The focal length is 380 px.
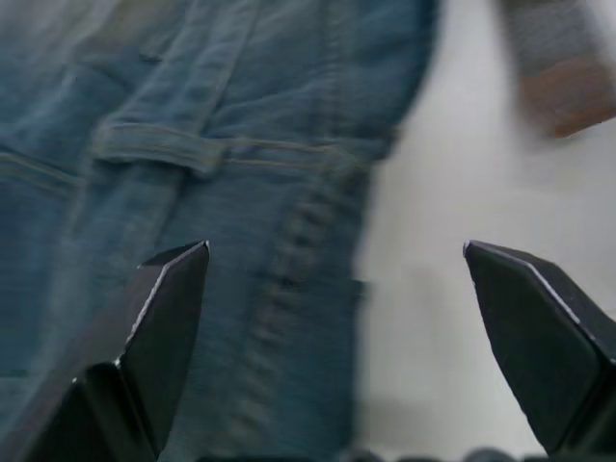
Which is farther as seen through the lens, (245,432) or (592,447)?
(245,432)

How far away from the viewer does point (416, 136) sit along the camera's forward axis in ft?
0.533

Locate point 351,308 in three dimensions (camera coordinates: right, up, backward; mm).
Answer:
(14, -25, -124)

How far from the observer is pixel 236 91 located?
169mm

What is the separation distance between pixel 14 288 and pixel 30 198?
1.62 inches

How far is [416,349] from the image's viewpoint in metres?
0.121

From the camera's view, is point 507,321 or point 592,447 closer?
point 592,447

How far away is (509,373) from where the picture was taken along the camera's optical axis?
84 mm

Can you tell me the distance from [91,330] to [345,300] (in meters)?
0.078

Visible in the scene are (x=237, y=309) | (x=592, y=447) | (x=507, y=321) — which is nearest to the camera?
(x=592, y=447)

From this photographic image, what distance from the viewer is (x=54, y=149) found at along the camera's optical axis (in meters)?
0.175

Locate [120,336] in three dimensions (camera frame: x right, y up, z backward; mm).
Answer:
(-31, -17, -62)

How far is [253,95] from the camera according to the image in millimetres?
165

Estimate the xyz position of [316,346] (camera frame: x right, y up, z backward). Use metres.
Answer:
(0.003, -0.036, -0.119)

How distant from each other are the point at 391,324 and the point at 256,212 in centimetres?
6.1

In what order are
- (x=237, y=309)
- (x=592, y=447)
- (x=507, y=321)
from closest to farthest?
(x=592, y=447)
(x=507, y=321)
(x=237, y=309)

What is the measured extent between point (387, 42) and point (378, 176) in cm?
6.6

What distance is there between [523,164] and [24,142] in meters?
0.220

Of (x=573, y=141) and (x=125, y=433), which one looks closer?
(x=125, y=433)

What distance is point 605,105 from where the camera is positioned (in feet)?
0.450

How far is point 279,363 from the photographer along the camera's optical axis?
0.119 m

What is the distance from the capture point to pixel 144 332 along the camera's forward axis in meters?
0.065

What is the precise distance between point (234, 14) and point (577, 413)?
22.0cm
